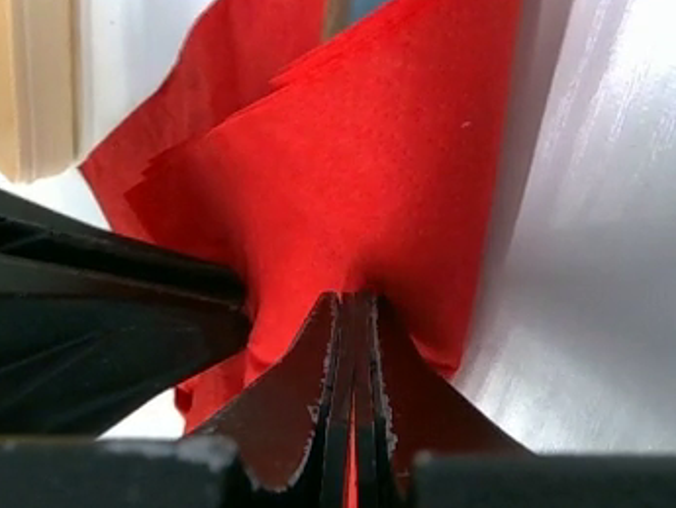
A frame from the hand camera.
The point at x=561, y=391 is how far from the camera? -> 5.4 in
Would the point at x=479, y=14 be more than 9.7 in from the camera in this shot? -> No
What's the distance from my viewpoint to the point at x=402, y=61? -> 4.7 in
